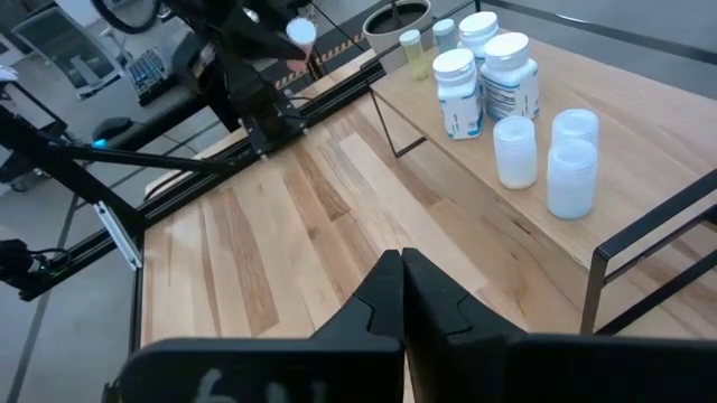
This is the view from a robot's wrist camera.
(1) Between saying the white cap seen at (506, 48) is on the photo's right and saying it is on the photo's left, which is the mistake, the second or the first?
Solution: the second
(2) To tow the white cap seen at (506, 48) further from the centre of the photo, which side of it should the rope be tied to, right or left?
Solution: right
